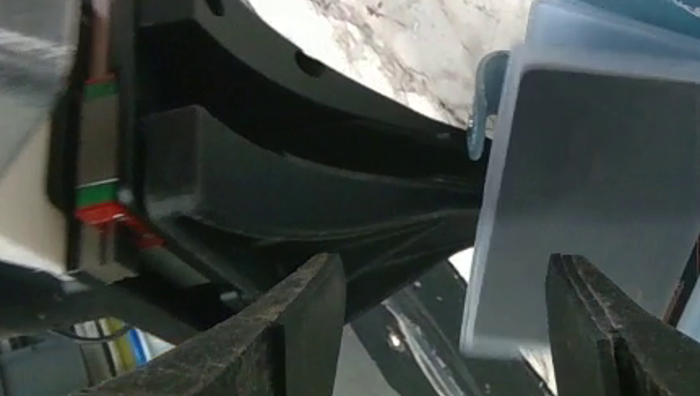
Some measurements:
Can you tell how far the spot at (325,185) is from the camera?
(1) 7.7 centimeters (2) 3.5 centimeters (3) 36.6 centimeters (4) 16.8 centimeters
(4)
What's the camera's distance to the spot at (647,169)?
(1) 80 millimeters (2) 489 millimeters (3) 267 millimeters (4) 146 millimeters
(4)
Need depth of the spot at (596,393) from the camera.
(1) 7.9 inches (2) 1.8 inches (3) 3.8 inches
(3)
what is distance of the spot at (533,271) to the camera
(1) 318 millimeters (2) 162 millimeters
(2)
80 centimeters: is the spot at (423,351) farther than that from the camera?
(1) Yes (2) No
(2)
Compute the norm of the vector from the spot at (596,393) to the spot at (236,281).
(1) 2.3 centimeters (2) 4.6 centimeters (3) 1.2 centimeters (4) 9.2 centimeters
(4)
